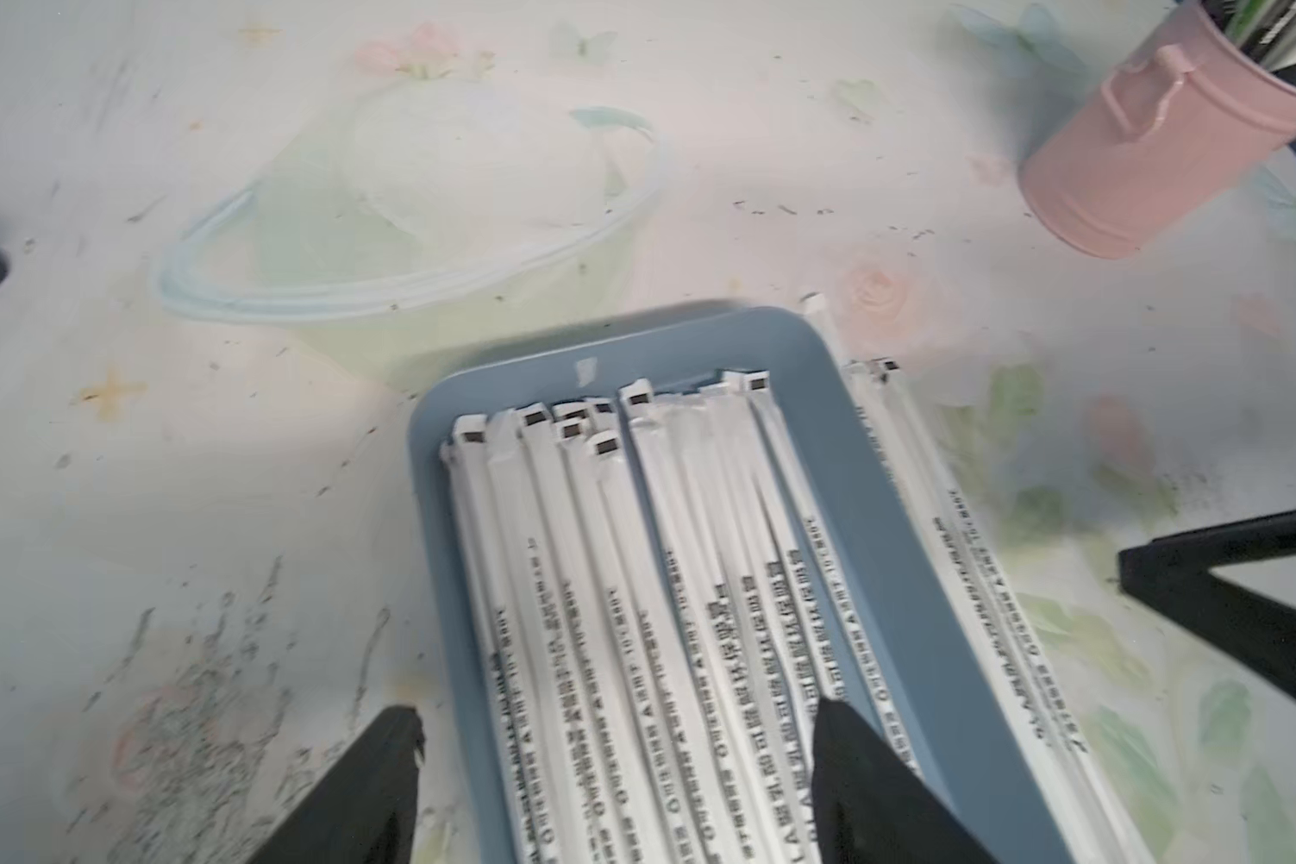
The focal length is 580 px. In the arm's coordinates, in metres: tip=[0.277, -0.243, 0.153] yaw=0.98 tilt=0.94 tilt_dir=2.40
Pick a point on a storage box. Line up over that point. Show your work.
Storage box: at (865, 519)
Going straight down, the gripper lands at: (539, 699)
Error right in the picture ≈ 0.136 m
Error up in the picture ≈ 0.063 m
Picture right, in the arm's axes = (cos(yaw), sin(yaw)) = (cos(0.98), sin(0.98)) = (0.557, 0.830)
Picture up, in the arm's axes = (-sin(yaw), cos(yaw)) = (-0.830, 0.557)
Move = error right × picture right + error up × picture up = 0.136 × (0.557, 0.830) + 0.063 × (-0.830, 0.557) = (0.023, 0.148) m
Goal = tip + move = (0.277, -0.243) + (0.023, 0.148) = (0.300, -0.095) m
Distance to move = √(0.023² + 0.148²) = 0.150 m
Lined up before moving (within 0.02 m)? 0.150 ≥ 0.02, so no
